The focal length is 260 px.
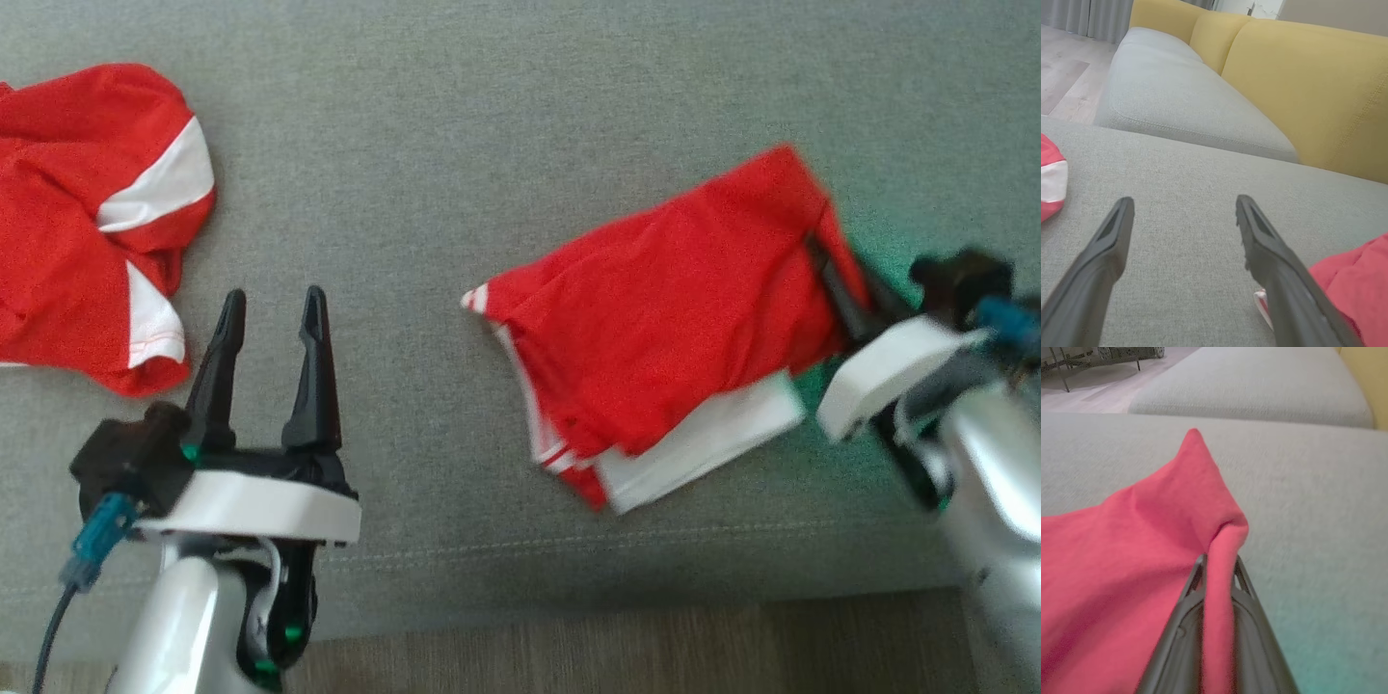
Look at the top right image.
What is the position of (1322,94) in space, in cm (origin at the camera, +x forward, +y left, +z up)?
(78.9, -31.2, 23.0)

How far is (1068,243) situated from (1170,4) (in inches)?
105.02

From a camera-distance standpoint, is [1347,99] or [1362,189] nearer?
[1362,189]

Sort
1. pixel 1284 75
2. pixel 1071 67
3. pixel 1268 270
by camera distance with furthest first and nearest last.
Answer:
pixel 1071 67
pixel 1284 75
pixel 1268 270

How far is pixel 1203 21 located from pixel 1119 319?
236.9cm

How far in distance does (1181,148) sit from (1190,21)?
2.41 meters

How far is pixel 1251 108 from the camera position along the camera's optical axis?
922 mm

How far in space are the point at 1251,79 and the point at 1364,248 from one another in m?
1.05

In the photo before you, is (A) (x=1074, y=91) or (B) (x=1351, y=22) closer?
(B) (x=1351, y=22)

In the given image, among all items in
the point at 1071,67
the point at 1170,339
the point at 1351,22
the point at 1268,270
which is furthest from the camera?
the point at 1071,67

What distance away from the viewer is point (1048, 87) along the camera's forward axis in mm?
1324

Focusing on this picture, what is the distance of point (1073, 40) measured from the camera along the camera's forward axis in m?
2.41

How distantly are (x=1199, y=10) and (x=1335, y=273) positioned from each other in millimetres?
2700

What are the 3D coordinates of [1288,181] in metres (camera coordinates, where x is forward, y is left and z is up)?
(0.437, -0.116, -0.013)

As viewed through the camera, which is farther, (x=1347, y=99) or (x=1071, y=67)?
(x=1071, y=67)

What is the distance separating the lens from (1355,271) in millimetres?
247

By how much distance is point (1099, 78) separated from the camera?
5.611 feet

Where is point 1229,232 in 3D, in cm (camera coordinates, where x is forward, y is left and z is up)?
(28.1, -1.4, -6.2)

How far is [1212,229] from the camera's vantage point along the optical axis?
0.907 feet

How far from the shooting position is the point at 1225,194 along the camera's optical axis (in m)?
0.34

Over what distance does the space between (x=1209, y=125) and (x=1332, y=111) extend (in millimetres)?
351

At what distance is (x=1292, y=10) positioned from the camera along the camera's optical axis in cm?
159.6

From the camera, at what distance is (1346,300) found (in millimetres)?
222
